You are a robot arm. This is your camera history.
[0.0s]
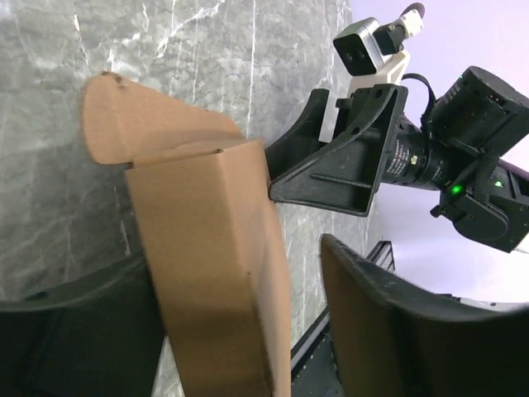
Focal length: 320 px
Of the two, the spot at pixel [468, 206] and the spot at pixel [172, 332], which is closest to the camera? spot at pixel [172, 332]
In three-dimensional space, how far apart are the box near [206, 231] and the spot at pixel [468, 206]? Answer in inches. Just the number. 11.3
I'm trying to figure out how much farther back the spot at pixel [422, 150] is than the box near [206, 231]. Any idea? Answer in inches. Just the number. 7.8
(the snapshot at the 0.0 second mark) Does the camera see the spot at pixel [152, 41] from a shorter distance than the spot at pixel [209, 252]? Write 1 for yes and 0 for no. 0
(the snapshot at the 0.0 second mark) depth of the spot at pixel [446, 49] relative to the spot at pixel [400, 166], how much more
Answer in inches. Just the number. 12.8
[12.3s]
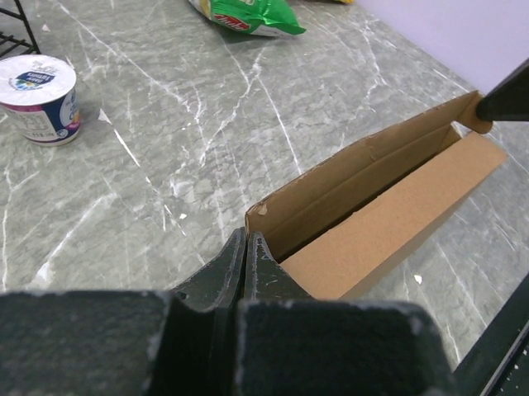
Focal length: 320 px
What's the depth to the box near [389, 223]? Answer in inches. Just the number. 7.0
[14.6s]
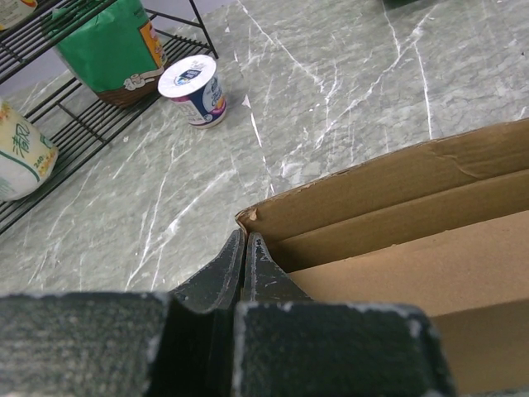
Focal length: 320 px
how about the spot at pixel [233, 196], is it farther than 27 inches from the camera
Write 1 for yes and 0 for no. 0
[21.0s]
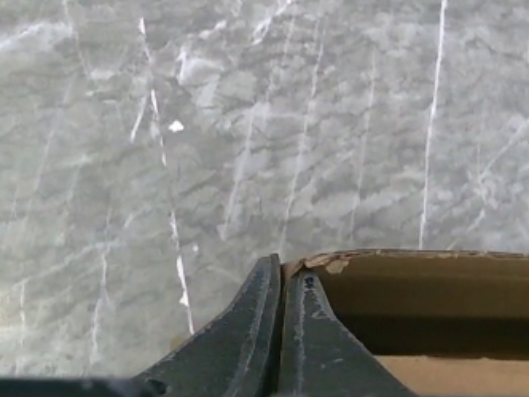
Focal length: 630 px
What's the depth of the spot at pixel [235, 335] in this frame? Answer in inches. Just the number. 3.9
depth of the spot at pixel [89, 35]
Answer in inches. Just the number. 12.3
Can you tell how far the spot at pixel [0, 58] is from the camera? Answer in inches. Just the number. 11.6
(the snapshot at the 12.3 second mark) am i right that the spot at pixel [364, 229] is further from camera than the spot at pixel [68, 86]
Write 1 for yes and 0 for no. 0
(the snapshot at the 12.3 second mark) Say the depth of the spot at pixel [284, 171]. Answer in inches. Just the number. 14.8
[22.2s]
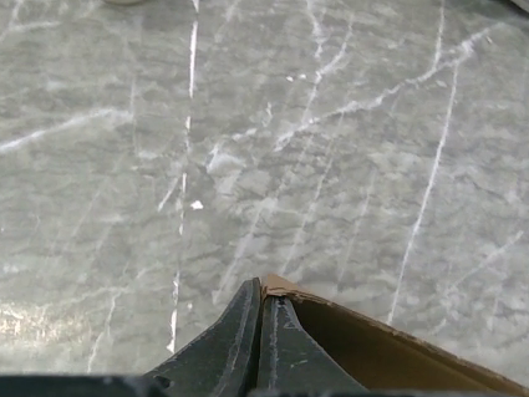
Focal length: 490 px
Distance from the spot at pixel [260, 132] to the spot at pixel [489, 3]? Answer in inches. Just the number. 11.1
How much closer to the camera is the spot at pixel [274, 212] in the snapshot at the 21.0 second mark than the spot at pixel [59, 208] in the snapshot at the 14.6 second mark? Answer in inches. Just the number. 3.9
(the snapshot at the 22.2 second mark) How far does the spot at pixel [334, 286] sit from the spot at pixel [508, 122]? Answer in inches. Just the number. 8.8
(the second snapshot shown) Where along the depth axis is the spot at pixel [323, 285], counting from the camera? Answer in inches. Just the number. 6.0
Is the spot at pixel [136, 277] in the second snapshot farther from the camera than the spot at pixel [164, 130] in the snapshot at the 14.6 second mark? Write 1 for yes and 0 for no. 0
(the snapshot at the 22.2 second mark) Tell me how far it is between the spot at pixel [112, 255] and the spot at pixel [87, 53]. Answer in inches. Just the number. 5.3
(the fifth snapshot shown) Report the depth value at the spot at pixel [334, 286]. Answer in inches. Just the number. 11.8
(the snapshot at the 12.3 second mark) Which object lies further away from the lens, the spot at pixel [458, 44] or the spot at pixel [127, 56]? spot at pixel [458, 44]
